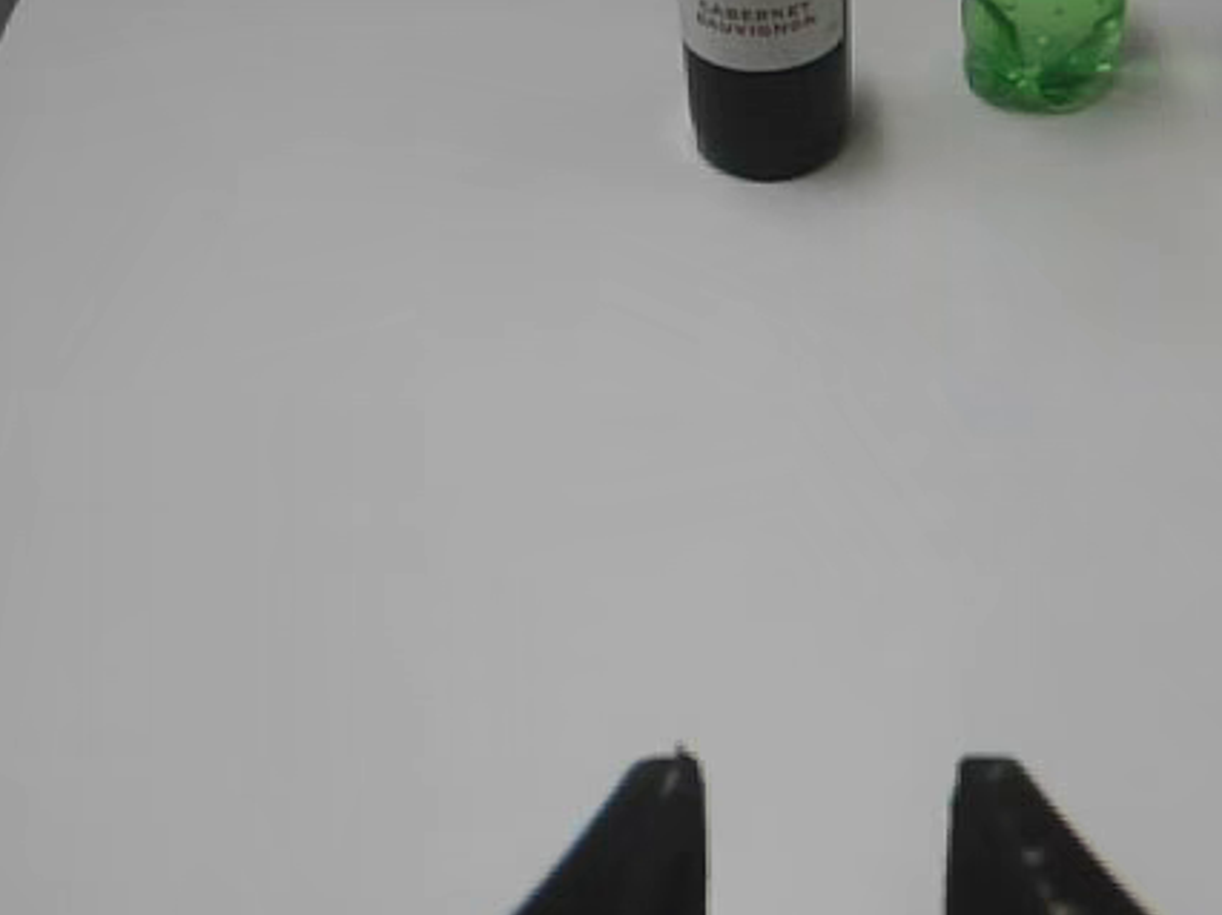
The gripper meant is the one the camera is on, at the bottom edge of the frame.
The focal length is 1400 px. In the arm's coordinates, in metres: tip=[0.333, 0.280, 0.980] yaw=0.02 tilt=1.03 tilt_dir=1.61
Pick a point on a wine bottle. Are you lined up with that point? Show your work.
Wine bottle: pixel (758, 1)
Where the gripper would land if lowered vertically: below the picture
Gap right in the picture: about -0.024 m
Gap up in the picture: about 0.388 m
Picture right, in the arm's axes = (cos(yaw), sin(yaw)) = (cos(0.02), sin(0.02)) = (1.000, 0.020)
Picture up, in the arm's axes = (-sin(yaw), cos(yaw)) = (-0.020, 1.000)
Move = gap right * picture right + gap up * picture up = -0.024 * (1.000, 0.020) + 0.388 * (-0.020, 1.000) = (-0.032, 0.388) m
Goal = tip + move = (0.333, 0.280) + (-0.032, 0.388) = (0.301, 0.668) m
Distance to move = sqrt((-0.032)^2 + 0.388^2) = 0.389 m
Lined up (within 0.02 m)? 0.389 >= 0.02, so no
